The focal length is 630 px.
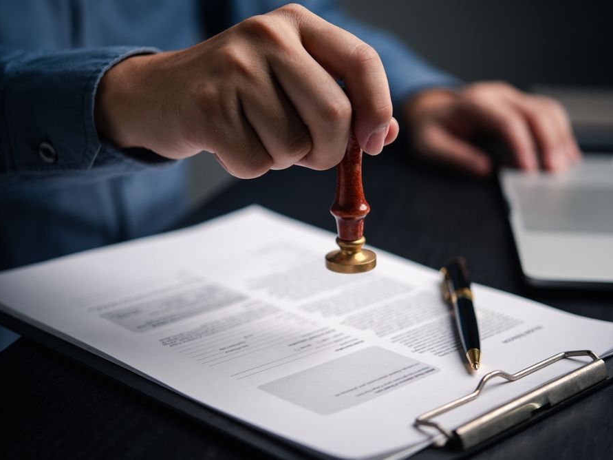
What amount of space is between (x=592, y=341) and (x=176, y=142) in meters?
0.32

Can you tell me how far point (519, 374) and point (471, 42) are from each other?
1377 mm

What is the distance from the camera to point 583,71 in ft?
5.15

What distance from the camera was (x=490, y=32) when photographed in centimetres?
157

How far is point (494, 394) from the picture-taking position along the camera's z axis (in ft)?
1.17

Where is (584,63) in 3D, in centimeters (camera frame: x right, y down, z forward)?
(70, -42, 156)

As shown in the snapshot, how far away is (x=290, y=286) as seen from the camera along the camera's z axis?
522mm

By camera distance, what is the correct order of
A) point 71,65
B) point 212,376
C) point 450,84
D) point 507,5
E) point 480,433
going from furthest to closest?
point 507,5 > point 450,84 > point 71,65 > point 212,376 > point 480,433

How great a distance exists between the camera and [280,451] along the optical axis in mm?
319

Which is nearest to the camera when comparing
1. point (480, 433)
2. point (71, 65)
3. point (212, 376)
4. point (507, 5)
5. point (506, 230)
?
point (480, 433)

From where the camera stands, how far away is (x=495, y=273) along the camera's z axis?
0.57 m

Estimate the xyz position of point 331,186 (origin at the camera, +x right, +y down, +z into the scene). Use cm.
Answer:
(3, -6, 86)

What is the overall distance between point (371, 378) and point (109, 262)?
0.30 m

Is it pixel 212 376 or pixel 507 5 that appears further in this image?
pixel 507 5

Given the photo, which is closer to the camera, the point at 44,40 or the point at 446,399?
the point at 446,399

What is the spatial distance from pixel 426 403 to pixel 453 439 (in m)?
0.03

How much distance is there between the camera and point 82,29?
841 millimetres

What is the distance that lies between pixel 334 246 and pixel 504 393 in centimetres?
28

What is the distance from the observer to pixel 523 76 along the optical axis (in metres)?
1.60

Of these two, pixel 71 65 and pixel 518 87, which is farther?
pixel 518 87

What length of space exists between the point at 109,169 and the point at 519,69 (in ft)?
4.32

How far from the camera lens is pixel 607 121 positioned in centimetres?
109

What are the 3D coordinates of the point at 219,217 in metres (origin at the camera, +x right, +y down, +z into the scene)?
(-0.10, -0.01, 0.73)
